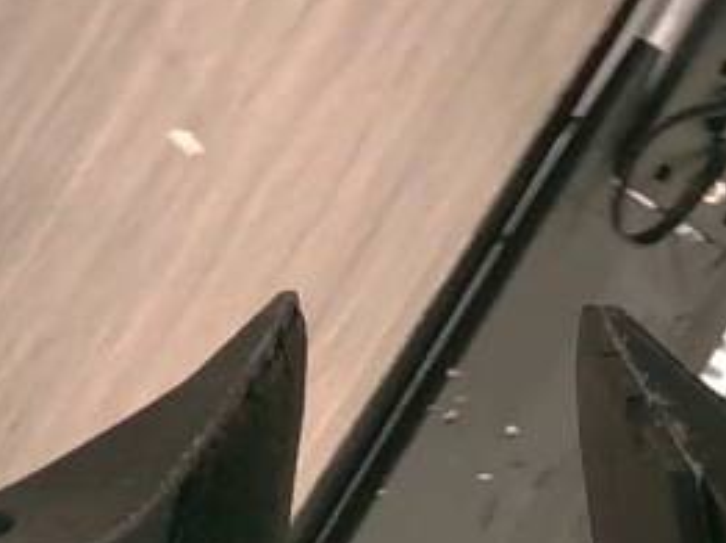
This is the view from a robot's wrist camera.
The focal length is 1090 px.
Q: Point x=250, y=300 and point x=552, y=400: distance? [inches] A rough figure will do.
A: Around 5 inches, point to point.
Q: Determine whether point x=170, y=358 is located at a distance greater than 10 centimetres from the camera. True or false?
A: True.
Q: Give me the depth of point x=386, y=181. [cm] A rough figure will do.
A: That's 31 centimetres.
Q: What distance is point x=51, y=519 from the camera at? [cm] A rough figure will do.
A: Looks like 7 centimetres.
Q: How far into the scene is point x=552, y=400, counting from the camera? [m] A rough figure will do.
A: 0.38 metres from the camera.
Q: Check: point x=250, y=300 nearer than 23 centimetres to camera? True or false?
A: False.
